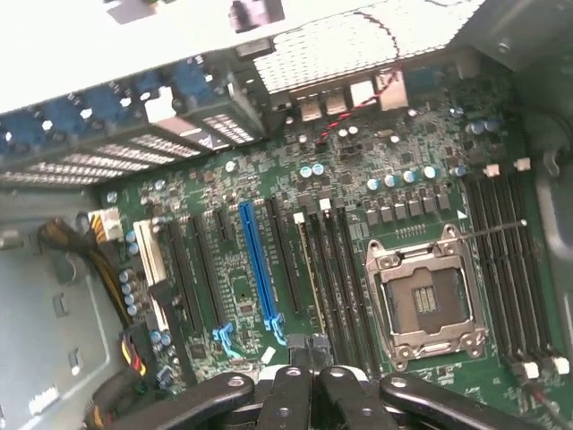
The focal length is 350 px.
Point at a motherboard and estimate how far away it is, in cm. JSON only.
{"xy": [382, 233], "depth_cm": 26.4}
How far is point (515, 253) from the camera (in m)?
0.25
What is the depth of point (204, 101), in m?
0.16
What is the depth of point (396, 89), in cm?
22.8
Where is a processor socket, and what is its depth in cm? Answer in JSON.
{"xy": [426, 304], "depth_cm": 26.3}
